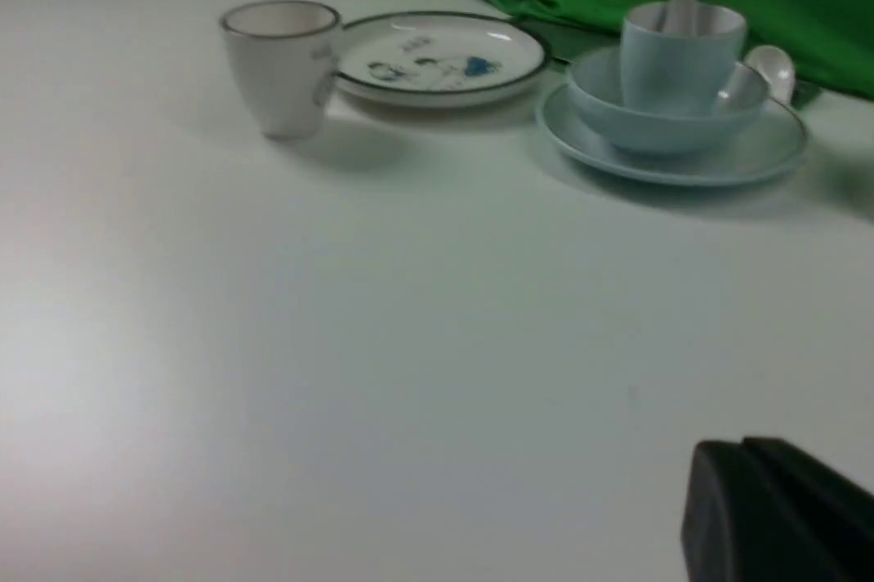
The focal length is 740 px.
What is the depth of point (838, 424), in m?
0.310
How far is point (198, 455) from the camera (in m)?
0.280
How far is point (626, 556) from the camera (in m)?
0.255
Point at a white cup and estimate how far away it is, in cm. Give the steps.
Location: (267, 68)
Opposite edges: (231, 69), (335, 69)
Apparent span = 335 - 231 = 104 px
Real span ~ 6.4 cm
Distance from the camera = focal length * real span / apparent span = 740 * 6.4 / 104 = 45.5 cm
